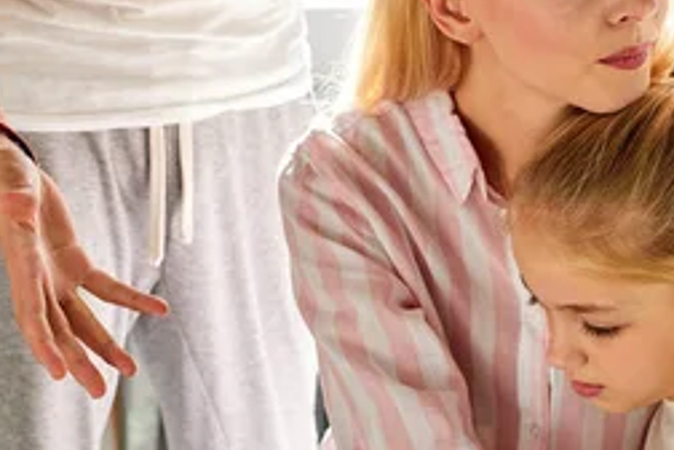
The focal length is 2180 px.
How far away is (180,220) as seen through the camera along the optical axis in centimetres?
184

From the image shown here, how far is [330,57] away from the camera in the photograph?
3.79 meters

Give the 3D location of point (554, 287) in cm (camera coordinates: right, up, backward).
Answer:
(15, -4, -150)

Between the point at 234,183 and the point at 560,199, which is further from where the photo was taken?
the point at 234,183

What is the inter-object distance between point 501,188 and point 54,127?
395mm

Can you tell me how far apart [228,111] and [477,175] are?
342 millimetres

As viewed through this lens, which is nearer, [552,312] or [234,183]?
[552,312]

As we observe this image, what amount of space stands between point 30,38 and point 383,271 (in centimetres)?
42

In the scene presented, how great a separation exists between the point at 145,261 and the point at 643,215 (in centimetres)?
53

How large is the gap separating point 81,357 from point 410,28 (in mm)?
380

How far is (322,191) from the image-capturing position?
163 cm

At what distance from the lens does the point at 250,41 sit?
6.21ft

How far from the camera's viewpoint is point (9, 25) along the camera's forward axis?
6.06ft

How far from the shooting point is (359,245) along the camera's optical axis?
1612 mm

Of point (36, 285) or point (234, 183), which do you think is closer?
point (36, 285)

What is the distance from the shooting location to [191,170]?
6.06 feet

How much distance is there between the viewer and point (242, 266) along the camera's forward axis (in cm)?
190

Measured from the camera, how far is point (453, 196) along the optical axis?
1623mm

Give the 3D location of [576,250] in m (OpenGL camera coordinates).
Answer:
(0.16, -0.02, -1.48)

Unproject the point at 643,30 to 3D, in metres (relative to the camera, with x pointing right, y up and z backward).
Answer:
(0.22, 0.14, -1.55)

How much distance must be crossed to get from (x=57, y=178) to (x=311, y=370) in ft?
1.09
